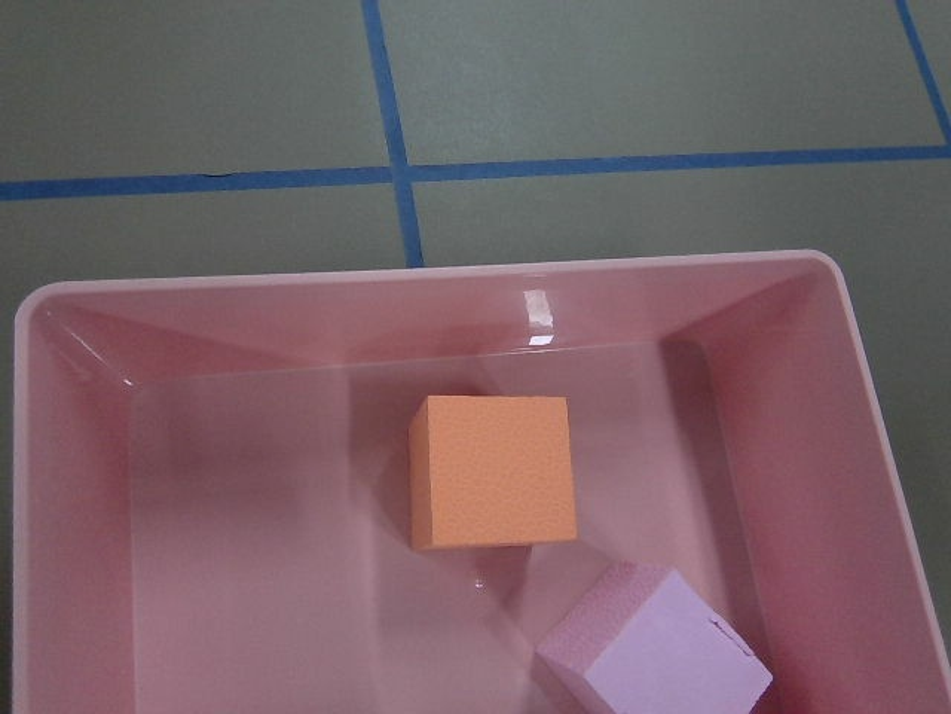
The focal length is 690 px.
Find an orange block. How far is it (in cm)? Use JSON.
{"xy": [491, 457], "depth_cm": 29.1}
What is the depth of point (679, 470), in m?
0.370
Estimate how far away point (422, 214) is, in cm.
38.2
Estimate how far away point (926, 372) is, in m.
0.427
